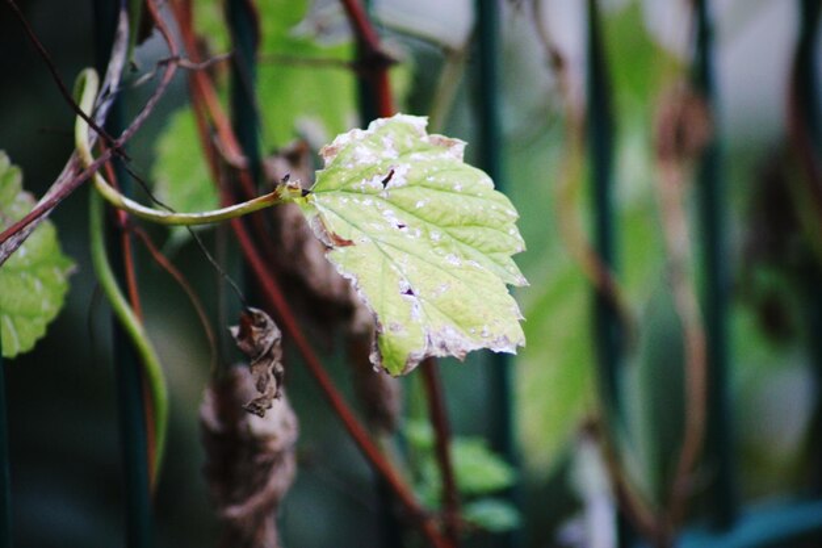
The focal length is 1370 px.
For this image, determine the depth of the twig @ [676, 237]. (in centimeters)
About 54.4 centimeters.

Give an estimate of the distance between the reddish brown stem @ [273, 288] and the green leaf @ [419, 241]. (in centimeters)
About 8.9 centimeters.

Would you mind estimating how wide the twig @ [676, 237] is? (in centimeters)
About 0.8 centimeters.

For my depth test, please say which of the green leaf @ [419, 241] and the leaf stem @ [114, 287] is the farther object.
The leaf stem.

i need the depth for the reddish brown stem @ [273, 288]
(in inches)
About 15.2 inches.

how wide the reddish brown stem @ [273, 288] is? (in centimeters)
About 0.4 centimeters.

